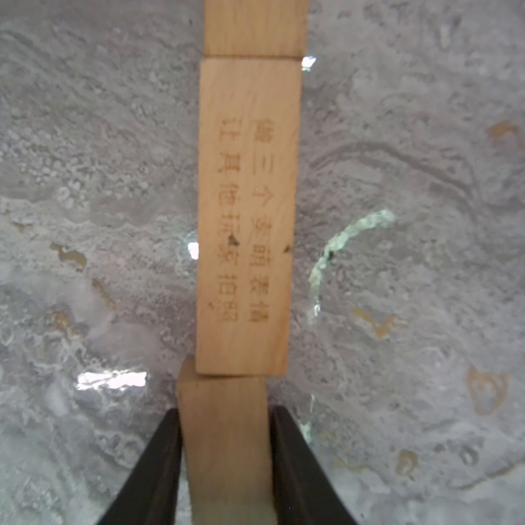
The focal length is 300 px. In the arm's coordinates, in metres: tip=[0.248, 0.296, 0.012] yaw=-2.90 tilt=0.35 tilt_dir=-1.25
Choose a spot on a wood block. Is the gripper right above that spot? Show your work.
Wood block: pixel (223, 459)
Where the gripper would land: (225, 425)
Gap right in the picture ~ 0.000 m
Gap up in the picture ~ 0.000 m
Picture right, in the arm's axes = (cos(yaw), sin(yaw)) = (cos(-2.90), sin(-2.90)) = (-0.971, -0.239)
Picture up, in the arm's axes = (-sin(yaw), cos(yaw)) = (0.239, -0.971)
Move = gap right * picture right + gap up * picture up = 0.000 * (-0.971, -0.239) + 0.000 * (0.239, -0.971) = (0.000, 0.000) m
Goal = tip + move = (0.248, 0.296) + (0.000, 0.000) = (0.248, 0.296) m
Length of the move = sqrt(0.000**2 + 0.000**2) = 0.000 m
Lined up (within 0.02 m)? 0.000 < 0.02, so yes
